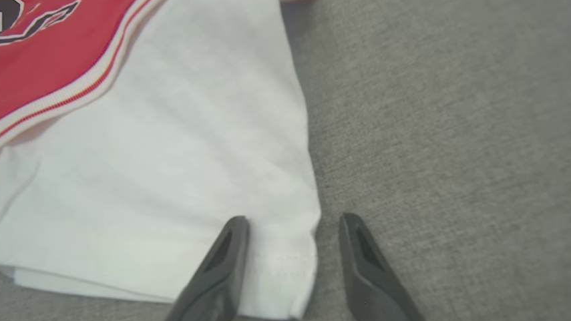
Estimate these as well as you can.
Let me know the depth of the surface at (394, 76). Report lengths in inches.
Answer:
3.8 in.
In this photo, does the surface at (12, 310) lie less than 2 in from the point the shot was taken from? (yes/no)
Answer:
No.
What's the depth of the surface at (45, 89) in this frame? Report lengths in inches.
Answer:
5.4 in.
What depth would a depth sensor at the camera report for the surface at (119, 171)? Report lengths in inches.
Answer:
4.5 in.
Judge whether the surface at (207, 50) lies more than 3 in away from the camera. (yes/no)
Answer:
Yes.
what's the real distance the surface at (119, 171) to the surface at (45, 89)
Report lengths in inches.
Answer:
2.4 in.
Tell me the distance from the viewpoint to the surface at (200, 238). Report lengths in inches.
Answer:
3.8 in.
